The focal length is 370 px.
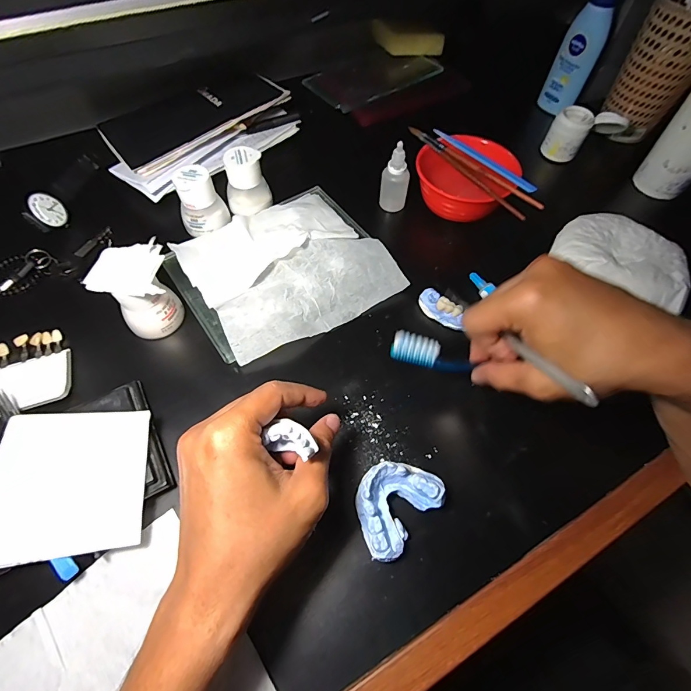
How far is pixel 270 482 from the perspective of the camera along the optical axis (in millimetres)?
203

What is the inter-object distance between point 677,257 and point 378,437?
0.341 meters

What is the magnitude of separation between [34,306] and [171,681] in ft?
1.152

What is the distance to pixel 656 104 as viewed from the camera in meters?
0.463

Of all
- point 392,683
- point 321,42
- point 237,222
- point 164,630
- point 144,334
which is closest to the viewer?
point 164,630

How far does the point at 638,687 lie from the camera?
0.395 metres

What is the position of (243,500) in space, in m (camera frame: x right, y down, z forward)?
(-0.052, 0.080, 0.192)

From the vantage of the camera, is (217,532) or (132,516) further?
(132,516)

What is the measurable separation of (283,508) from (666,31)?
2.035 ft

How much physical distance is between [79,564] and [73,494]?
0.047m

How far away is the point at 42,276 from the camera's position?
0.375 meters

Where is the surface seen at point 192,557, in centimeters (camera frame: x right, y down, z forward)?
(-7.8, 10.8, 18.9)

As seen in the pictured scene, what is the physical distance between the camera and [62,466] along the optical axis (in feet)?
0.874

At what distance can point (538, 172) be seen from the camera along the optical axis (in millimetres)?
511

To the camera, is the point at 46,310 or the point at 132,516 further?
the point at 46,310

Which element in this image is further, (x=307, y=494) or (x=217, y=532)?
(x=307, y=494)

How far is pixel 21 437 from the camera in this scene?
26.6cm

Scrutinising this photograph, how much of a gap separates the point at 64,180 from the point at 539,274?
1.660ft

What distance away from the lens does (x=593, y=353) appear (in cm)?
21.6

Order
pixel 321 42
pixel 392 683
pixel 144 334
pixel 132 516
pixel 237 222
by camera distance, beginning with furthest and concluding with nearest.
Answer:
1. pixel 321 42
2. pixel 237 222
3. pixel 144 334
4. pixel 132 516
5. pixel 392 683

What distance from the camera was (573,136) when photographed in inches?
17.97

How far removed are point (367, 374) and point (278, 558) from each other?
17.3 centimetres

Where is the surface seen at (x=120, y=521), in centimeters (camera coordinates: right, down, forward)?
(-15.3, 12.0, 25.3)
